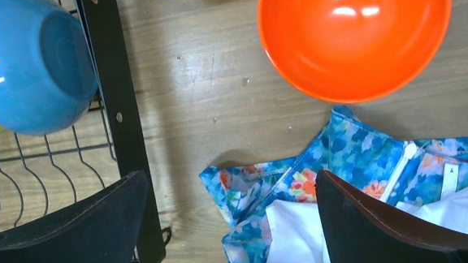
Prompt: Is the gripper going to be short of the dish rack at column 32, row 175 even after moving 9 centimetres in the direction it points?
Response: Yep.

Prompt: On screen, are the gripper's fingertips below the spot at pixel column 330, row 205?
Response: Nope.

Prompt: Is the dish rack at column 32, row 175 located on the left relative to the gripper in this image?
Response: Yep.

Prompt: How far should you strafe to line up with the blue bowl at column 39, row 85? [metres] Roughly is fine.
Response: Left by 0.14 metres.

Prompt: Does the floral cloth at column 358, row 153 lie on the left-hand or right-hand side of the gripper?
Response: Right.

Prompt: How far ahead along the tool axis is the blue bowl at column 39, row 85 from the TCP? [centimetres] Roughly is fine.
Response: 9 centimetres.

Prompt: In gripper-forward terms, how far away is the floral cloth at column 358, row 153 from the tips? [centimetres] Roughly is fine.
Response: 6 centimetres.

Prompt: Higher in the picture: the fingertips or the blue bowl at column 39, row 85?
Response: The blue bowl at column 39, row 85.

